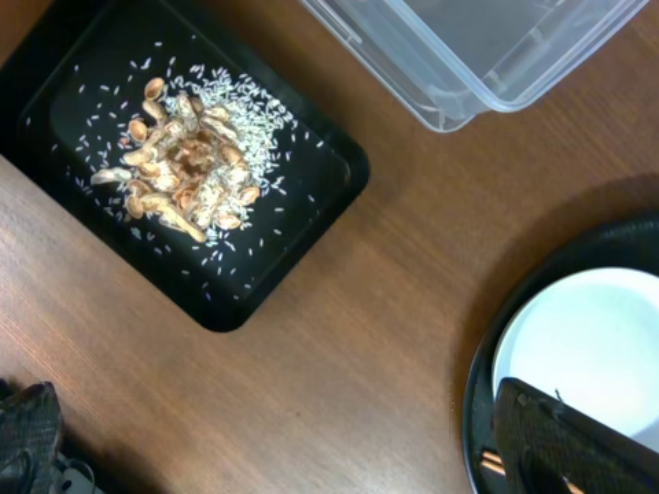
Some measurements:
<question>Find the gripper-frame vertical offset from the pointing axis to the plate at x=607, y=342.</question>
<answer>Down: 0.168 m.</answer>
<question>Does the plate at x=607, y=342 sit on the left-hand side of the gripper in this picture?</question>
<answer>No.</answer>
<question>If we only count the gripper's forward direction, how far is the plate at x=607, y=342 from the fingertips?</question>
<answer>0.235 m.</answer>
